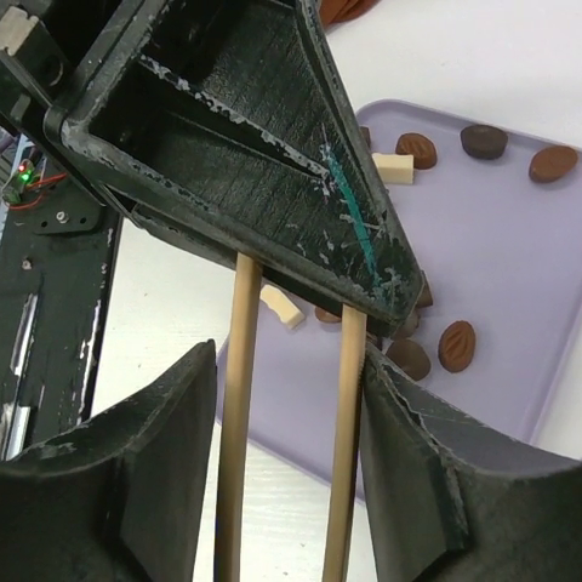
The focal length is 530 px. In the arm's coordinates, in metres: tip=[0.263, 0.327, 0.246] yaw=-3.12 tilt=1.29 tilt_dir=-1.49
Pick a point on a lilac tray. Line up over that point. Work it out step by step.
Lilac tray: at (507, 235)
Where the gripper would land: (282, 351)
Gap right in the picture ≈ 0.127 m
Gap up in the picture ≈ 0.150 m
Picture right, in the arm's axes = (cos(yaw), sin(yaw)) = (cos(-3.12), sin(-3.12)) = (-1.000, -0.022)
Picture up, in the arm's axes = (-sin(yaw), cos(yaw)) = (0.022, -1.000)
Move = gap right × picture right + gap up × picture up = 0.127 × (-1.000, -0.022) + 0.150 × (0.022, -1.000) = (-0.124, -0.153) m
Goal = tip + move = (0.263, 0.327) + (-0.124, -0.153) = (0.139, 0.174) m
Length of the move = √((-0.124)² + (-0.153)²) = 0.197 m
Already lined up (within 0.02 m)? 0.197 ≥ 0.02, so no
